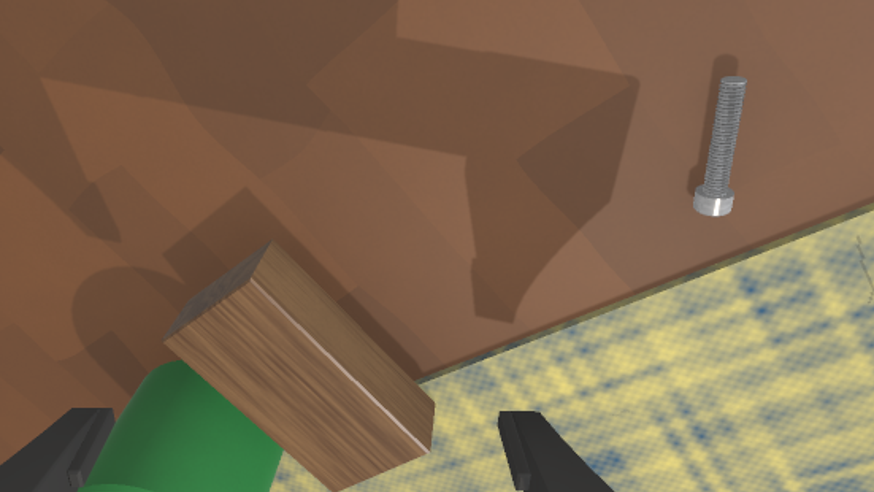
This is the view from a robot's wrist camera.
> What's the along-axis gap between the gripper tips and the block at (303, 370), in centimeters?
0.8 cm.
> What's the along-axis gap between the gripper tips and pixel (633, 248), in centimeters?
1.2 cm.
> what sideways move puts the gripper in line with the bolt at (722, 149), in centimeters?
Right 7.4 cm.
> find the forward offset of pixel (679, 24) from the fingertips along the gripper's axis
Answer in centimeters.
0.8 cm.
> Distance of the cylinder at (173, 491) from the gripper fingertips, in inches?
1.2 in.
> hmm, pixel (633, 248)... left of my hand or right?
Right.
